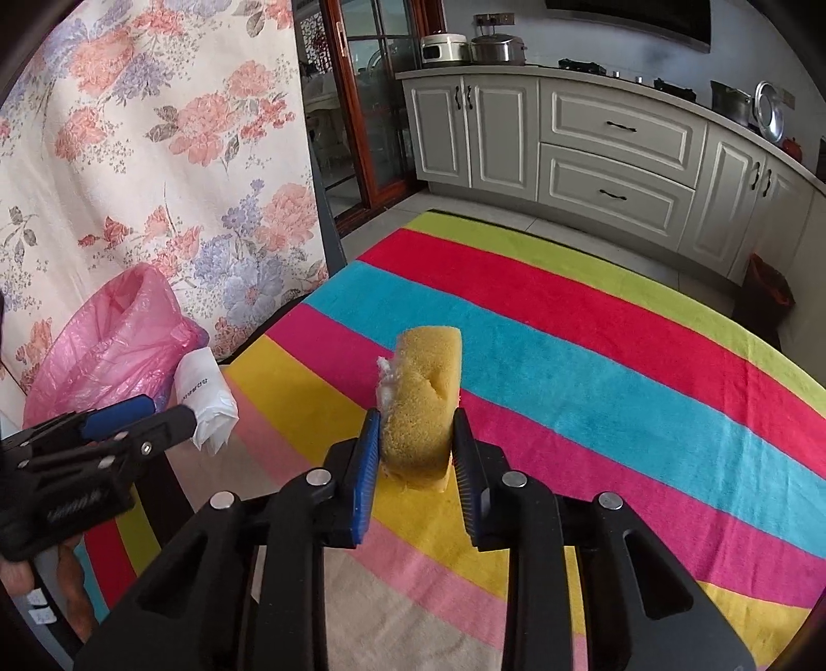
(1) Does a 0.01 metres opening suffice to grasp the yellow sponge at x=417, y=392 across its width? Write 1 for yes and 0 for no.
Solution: 0
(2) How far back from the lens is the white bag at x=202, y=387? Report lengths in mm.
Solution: Approximately 177 millimetres.
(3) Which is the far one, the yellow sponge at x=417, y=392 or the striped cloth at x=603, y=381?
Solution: The striped cloth.
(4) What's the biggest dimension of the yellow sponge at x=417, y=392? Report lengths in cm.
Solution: Approximately 6.8 centimetres.
